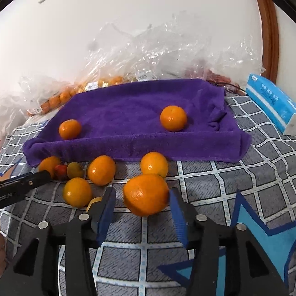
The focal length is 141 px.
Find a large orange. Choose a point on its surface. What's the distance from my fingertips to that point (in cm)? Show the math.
Where the fingertips would meet: at (143, 193), depth ≈ 12.9 cm
Large orange: at (146, 195), depth ≈ 10.2 cm
Ahead = object depth - fingertip depth = 10.2 - 12.9 = -2.7 cm
Right of the fingertips ≈ 0.2 cm
Down from the fingertips ≈ -0.7 cm
Total distance = √(ahead² + right² + down²) = √((-2.7)² + 0.2² + (-0.7)²) = 2.8 cm
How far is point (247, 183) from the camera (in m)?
0.124
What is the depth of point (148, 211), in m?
0.102
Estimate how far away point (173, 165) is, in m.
0.169
